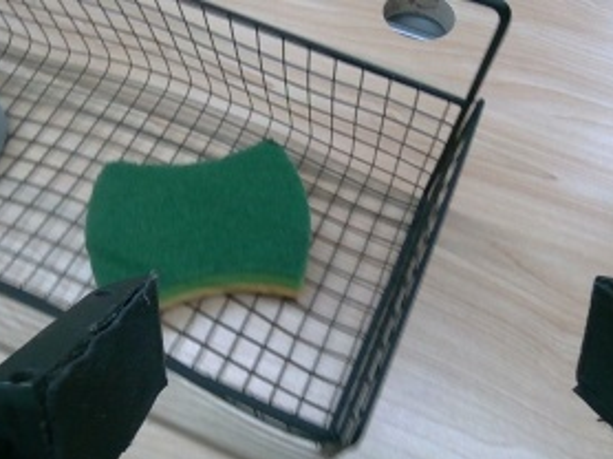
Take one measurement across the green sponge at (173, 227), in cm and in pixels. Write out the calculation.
Actual span: about 9.9 cm
Edge pixels: (84, 235), (309, 215)
Apparent span = sqrt((309 - 84)^2 + (235 - 215)^2) = 226 px
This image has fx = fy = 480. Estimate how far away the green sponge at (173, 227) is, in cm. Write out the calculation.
Distance from the camera = focal length * actual span / apparent span = 480 * 9.9 / 226 = 21.0 cm
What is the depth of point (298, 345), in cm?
22.1
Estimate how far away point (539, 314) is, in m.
0.237
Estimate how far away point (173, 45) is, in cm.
29.9
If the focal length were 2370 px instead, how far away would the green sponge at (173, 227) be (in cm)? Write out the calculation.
Distance from the camera = focal length * actual span / apparent span = 2370 * 9.9 / 226 = 103.8 cm
